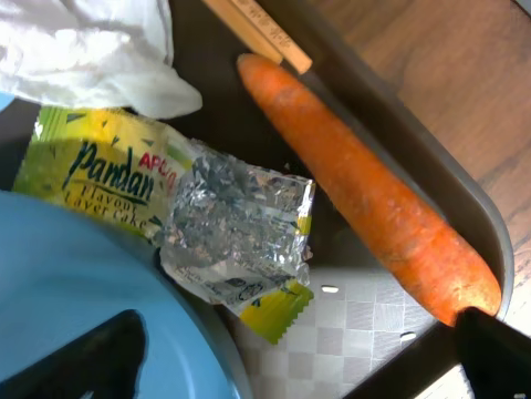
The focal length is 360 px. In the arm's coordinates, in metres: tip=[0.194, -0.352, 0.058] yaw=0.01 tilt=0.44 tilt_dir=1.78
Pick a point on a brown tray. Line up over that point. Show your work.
Brown tray: pixel (337, 349)
Where the gripper would land: (301, 307)
Offset right in the picture ≈ 0.013 m
Offset up in the picture ≈ -0.034 m
Picture right, in the arm's axes = (cos(yaw), sin(yaw)) = (cos(0.01), sin(0.01)) = (1.000, 0.010)
Picture up, in the arm's axes = (-sin(yaw), cos(yaw)) = (-0.010, 1.000)
Move = offset right * picture right + offset up * picture up = 0.013 * (1.000, 0.010) + (-0.034) * (-0.010, 1.000) = (0.013, -0.034) m
Target = tip + move = (0.194, -0.352) + (0.013, -0.034) = (0.207, -0.386) m
Distance to move = sqrt(0.013^2 + (-0.034)^2) = 0.036 m
Lined up already (within 0.02 m)? 0.036 >= 0.02, so no
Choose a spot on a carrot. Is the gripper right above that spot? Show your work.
Carrot: pixel (441, 272)
Where the gripper would land: (301, 307)
Offset right in the picture ≈ 0.047 m
Offset up in the picture ≈ 0.009 m
Picture right, in the arm's axes = (cos(yaw), sin(yaw)) = (cos(0.01), sin(0.01)) = (1.000, 0.010)
Picture up, in the arm's axes = (-sin(yaw), cos(yaw)) = (-0.010, 1.000)
Move = offset right * picture right + offset up * picture up = 0.047 * (1.000, 0.010) + 0.009 * (-0.010, 1.000) = (0.047, 0.009) m
Target = tip + move = (0.194, -0.352) + (0.047, 0.009) = (0.241, -0.343) m
Distance to move = sqrt(0.047^2 + 0.009^2) = 0.048 m
Lined up (within 0.02 m)? 0.048 >= 0.02, so no
